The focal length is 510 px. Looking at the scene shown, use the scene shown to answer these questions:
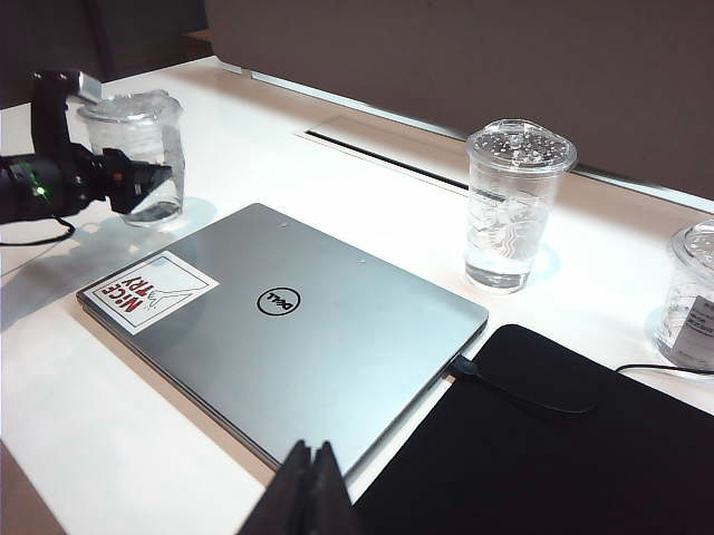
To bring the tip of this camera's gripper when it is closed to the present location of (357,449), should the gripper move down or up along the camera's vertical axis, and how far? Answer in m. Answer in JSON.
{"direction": "down", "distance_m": 0.091}

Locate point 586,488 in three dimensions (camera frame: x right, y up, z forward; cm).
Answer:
(14.9, -14.9, 34.0)

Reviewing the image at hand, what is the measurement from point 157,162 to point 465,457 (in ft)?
1.33

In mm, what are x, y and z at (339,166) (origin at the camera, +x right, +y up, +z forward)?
(-35, 147, 750)

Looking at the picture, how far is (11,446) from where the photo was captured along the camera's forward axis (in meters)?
0.37

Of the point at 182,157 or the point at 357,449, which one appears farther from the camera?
the point at 182,157

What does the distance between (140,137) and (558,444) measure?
0.46 metres

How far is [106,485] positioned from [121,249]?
30.2 centimetres

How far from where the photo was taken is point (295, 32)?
0.94 m

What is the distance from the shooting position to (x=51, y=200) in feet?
1.46

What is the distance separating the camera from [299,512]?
0.277ft

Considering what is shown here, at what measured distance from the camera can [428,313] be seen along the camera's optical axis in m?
0.46

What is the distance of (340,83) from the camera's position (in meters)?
0.93

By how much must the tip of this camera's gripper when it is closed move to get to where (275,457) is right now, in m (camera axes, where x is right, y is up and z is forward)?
(-0.052, -0.094, 0.253)

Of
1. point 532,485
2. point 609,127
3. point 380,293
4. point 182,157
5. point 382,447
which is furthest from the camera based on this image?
point 609,127

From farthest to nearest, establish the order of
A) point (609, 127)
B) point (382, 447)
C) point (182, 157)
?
point (609, 127), point (182, 157), point (382, 447)

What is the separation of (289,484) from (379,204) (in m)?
0.59

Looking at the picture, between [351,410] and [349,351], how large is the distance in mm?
59

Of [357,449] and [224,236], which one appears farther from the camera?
[224,236]

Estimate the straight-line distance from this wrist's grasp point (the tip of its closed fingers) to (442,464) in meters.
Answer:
0.28

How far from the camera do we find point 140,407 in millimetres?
399

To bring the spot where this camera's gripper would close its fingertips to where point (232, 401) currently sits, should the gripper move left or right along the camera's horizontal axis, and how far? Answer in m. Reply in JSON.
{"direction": "left", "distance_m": 0.090}

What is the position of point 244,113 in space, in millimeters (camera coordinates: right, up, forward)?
(-217, 280, 933)

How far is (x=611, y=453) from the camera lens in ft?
1.19

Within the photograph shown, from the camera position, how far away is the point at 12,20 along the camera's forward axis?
5.400 ft

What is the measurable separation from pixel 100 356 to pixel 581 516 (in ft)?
1.29

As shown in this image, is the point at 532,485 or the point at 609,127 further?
the point at 609,127
